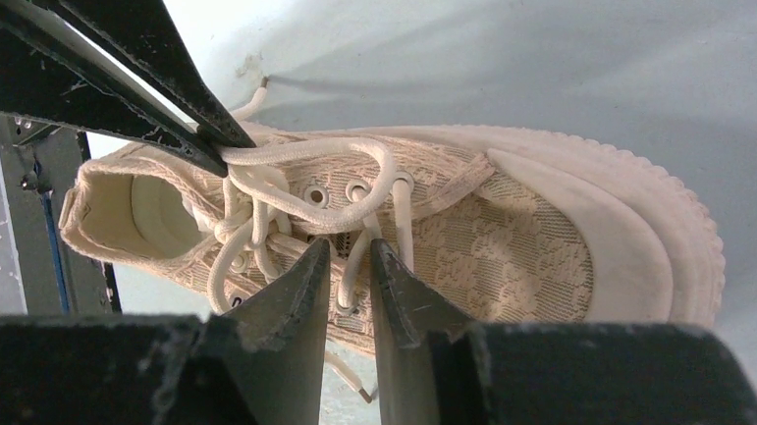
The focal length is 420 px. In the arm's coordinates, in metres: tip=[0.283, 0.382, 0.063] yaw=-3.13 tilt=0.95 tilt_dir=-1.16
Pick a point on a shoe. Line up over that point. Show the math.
Shoe: pixel (550, 231)
Spot straight below the gripper: (348, 245)
Gap right in the picture ≈ 0.064 m
Gap up in the picture ≈ 0.008 m
Picture right, in the arm's axes = (cos(yaw), sin(yaw)) = (cos(-3.13), sin(-3.13)) = (-1.000, -0.012)
Picture up, in the arm's axes = (-sin(yaw), cos(yaw)) = (0.012, -1.000)
Move = gap right × picture right + gap up × picture up = 0.064 × (-1.000, -0.012) + 0.008 × (0.012, -1.000) = (-0.064, -0.009) m
Goal = tip + move = (0.283, 0.382) + (-0.064, -0.009) = (0.219, 0.373) m
Length of the move = √((-0.064)² + (-0.009)²) = 0.065 m
Already lined up (within 0.02 m)? 0.065 ≥ 0.02, so no
